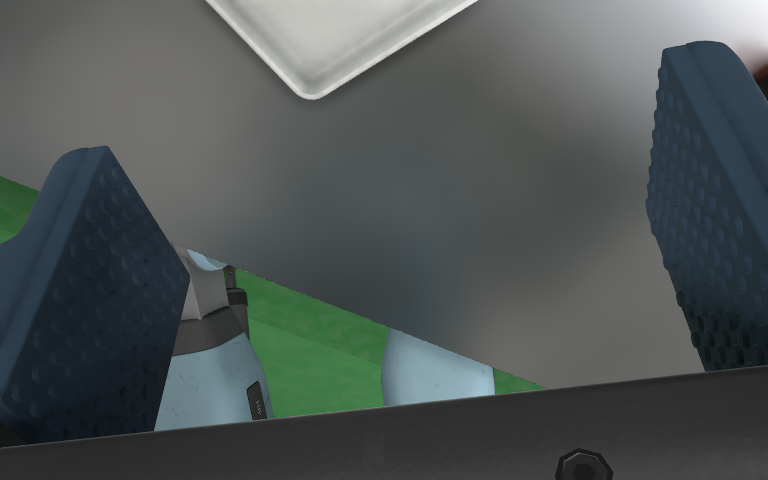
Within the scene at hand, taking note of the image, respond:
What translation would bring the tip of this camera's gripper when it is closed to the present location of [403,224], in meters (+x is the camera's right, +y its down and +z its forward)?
(0.011, 0.002, 0.289)

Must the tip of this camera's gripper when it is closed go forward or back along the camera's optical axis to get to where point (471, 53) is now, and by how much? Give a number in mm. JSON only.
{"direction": "forward", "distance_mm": 203}

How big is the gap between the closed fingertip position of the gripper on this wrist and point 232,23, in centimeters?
20.2

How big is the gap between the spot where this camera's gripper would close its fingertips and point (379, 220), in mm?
286

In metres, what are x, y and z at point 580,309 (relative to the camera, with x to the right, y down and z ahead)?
(0.136, 0.048, 0.482)

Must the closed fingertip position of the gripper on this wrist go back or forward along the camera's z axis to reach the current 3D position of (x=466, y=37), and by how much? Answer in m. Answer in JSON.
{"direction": "forward", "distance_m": 0.197}

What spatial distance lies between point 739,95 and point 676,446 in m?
0.059

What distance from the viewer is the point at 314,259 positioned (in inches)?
17.44

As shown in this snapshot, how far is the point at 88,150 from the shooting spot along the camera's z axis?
0.124 m

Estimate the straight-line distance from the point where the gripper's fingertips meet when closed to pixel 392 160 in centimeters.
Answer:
25.4

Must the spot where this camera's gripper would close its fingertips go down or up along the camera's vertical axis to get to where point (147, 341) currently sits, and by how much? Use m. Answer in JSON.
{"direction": "down", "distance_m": 0.030}

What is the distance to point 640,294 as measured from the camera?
470 mm

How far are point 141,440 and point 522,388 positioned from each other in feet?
6.969

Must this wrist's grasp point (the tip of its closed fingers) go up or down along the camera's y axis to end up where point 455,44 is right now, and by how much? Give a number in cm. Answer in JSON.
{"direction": "up", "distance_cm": 8.1}

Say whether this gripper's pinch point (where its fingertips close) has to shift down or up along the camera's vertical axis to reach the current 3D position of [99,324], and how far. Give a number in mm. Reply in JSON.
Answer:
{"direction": "down", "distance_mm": 25}

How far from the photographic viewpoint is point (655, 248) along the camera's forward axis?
0.436 meters

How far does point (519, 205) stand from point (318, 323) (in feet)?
4.897

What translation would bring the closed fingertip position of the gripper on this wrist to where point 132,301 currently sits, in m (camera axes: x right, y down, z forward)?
(-0.046, 0.023, -0.006)

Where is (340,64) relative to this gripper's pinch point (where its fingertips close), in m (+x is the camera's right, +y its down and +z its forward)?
(-0.022, -0.072, 0.200)

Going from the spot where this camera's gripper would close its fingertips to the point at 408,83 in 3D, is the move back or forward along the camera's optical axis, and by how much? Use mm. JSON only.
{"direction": "forward", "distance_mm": 215}
